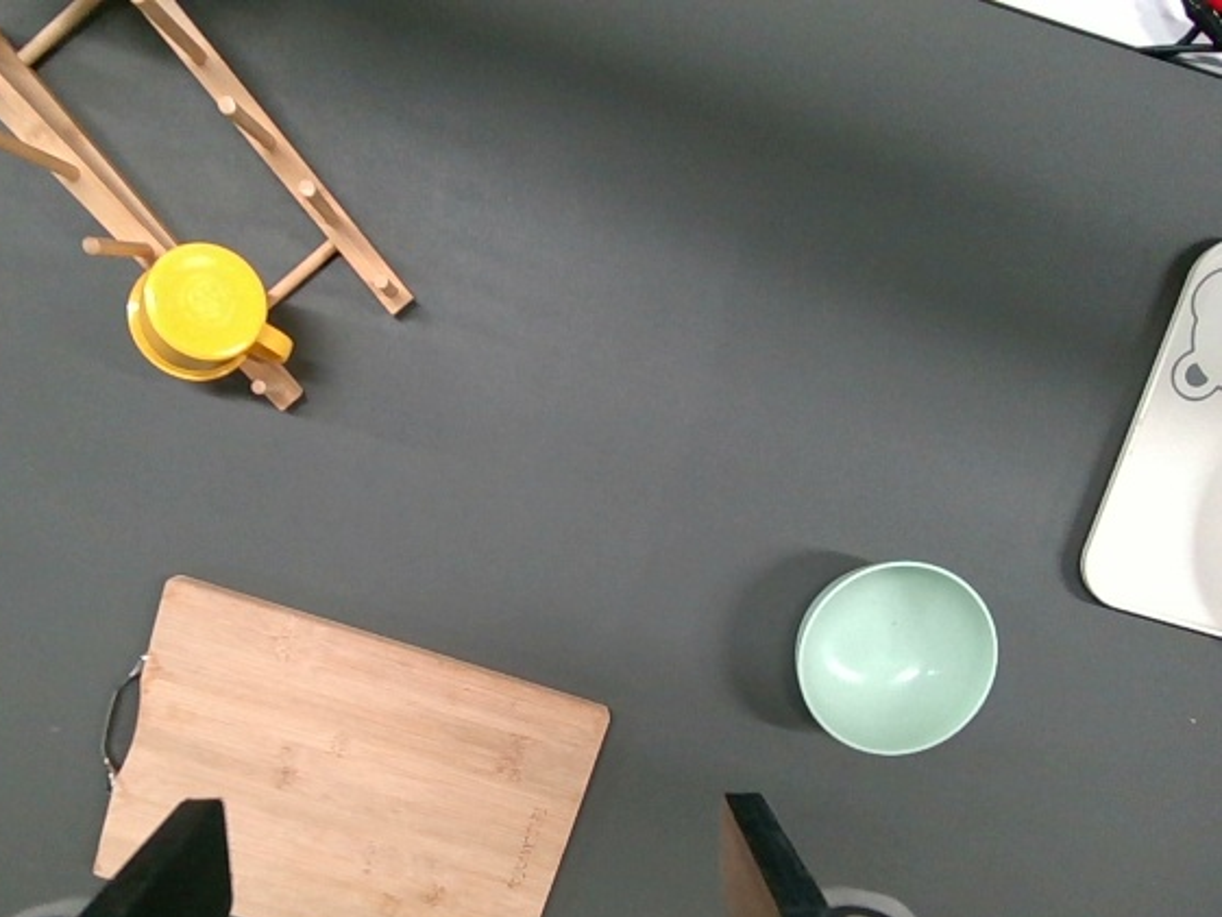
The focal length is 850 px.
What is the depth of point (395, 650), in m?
0.605
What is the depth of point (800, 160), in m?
0.571
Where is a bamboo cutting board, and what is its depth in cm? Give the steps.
Location: (401, 785)
Edges: (137, 724), (563, 852)
Apparent size = √((563 − 137)² + (852 − 724)²) = 445 px
Physical size ≈ 32.6 cm
Distance = focal length × physical size ÷ apparent size = 850 × 32.6 ÷ 445 = 62.3 cm
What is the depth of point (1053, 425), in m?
0.598
